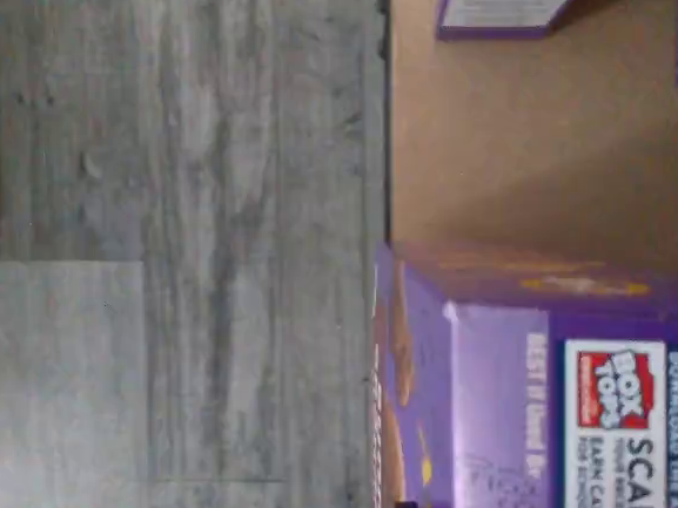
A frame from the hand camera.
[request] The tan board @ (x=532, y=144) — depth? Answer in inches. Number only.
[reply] 12.3
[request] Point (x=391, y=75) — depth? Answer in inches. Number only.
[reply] 12.5
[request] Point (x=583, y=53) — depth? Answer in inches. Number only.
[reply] 12.1
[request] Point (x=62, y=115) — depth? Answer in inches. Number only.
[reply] 15.6
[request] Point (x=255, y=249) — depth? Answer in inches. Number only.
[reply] 15.5
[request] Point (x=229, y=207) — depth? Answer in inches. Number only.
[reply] 15.5
